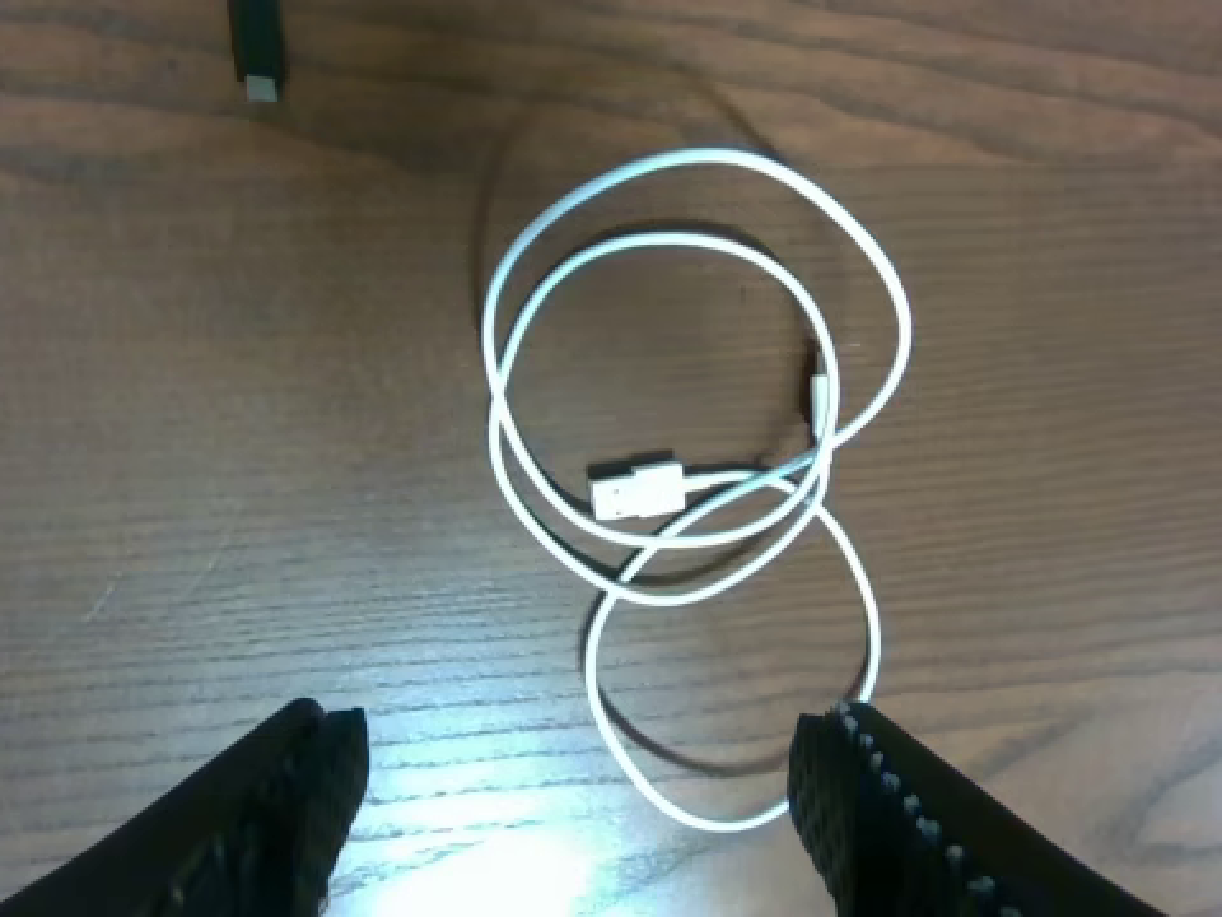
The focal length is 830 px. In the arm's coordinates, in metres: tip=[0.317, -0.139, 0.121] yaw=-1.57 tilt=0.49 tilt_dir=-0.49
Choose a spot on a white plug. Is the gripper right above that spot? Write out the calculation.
White plug: at (640, 495)
Where the gripper would land: (460, 570)
Offset right in the image: about 0.049 m
Offset up in the image: about 0.020 m
Image right, in the arm's axes = (cos(yaw), sin(yaw)) = (cos(-1.57), sin(-1.57)) = (0.001, -1.000)
Image up, in the arm's axes = (-sin(yaw), cos(yaw)) = (1.000, 0.001)
Move = offset right * image right + offset up * image up = 0.049 * (0.001, -1.000) + 0.020 * (1.000, 0.001) = (0.020, -0.049) m
Goal = tip + move = (0.317, -0.139) + (0.020, -0.049) = (0.337, -0.188) m
Length of the move = sqrt(0.020^2 + (-0.049)^2) = 0.053 m
Lined up (within 0.02 m)? 0.053 >= 0.02, so no
